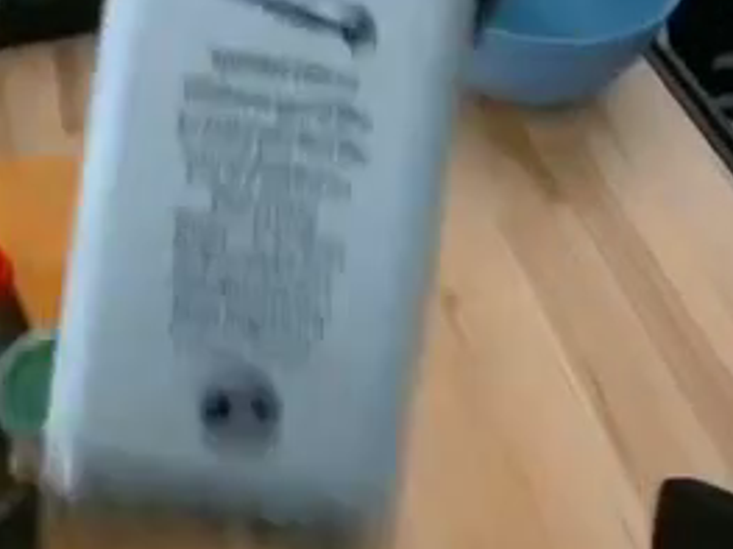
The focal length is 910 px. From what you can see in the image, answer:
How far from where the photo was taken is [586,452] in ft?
1.354

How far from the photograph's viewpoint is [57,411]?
0.092 meters

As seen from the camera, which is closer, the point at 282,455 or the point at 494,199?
the point at 282,455

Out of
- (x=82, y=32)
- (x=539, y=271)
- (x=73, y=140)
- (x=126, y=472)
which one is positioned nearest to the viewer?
(x=126, y=472)

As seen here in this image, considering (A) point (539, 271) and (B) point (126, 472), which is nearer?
(B) point (126, 472)

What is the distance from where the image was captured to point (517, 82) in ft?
1.736

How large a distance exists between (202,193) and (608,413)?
14.37 inches

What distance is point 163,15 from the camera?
0.095 meters

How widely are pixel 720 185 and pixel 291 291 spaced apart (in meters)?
0.483

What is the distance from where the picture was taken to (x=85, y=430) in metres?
0.091

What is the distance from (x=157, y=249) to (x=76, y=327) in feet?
0.039

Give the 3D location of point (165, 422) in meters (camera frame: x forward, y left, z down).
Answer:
(0.092, 0.021, 0.016)

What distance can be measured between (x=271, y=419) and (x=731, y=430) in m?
0.379

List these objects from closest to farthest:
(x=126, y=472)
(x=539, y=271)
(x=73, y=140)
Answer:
(x=126, y=472), (x=539, y=271), (x=73, y=140)

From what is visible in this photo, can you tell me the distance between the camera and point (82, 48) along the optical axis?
58.6 centimetres

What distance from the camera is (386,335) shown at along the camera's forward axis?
0.096 meters

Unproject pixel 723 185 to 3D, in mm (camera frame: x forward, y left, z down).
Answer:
(530, -196, -48)

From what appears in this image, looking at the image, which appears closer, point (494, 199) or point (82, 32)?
point (494, 199)

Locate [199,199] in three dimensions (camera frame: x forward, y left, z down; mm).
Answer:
(94, 18, -8)

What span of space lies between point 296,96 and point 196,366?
1.19 inches

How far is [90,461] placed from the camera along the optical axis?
0.091 metres

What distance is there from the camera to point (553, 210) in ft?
1.680

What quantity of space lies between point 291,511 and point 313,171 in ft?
0.119
